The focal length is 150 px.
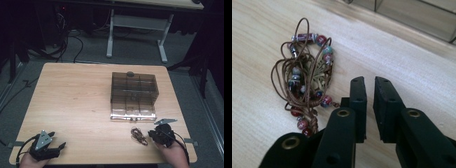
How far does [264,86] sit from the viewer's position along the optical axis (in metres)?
0.137

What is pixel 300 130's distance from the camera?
0.401ft

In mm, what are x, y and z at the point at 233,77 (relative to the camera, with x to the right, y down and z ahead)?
(-99, -6, 144)

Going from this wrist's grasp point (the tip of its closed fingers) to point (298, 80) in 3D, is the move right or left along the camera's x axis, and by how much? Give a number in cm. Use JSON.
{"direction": "left", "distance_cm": 5.3}

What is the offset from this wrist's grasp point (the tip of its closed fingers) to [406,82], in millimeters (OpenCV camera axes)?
(33, -9, 8)

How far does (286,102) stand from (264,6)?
0.340ft

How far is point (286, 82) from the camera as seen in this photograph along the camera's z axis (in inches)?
4.98

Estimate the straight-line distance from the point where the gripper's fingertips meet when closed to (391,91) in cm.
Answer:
3.0

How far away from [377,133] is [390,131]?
3.7 centimetres

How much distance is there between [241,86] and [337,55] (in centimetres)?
9.0

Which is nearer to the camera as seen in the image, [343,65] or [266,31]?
[343,65]

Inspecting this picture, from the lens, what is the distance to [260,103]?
0.133 m

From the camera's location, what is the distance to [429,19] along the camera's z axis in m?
0.121

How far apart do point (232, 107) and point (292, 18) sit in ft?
0.316

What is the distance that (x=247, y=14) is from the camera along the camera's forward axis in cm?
16.1

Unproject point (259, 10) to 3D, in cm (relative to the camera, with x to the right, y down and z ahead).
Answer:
(-8.5, -7.5, 16.0)

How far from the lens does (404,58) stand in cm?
12.5

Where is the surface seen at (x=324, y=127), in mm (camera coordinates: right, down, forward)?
(-15, 34, 121)

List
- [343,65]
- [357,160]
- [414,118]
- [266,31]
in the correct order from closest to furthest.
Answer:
[414,118], [357,160], [343,65], [266,31]

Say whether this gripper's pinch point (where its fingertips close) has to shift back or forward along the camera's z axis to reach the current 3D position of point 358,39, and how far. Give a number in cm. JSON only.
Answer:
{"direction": "forward", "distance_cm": 2.4}

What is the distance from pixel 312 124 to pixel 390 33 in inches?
3.93

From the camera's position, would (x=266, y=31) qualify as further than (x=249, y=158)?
Yes

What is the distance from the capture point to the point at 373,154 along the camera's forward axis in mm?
110

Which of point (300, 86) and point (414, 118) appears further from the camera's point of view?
point (300, 86)

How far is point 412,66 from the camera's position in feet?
0.401

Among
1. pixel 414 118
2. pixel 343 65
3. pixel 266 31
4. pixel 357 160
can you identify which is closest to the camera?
pixel 414 118

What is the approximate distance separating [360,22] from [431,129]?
0.113m
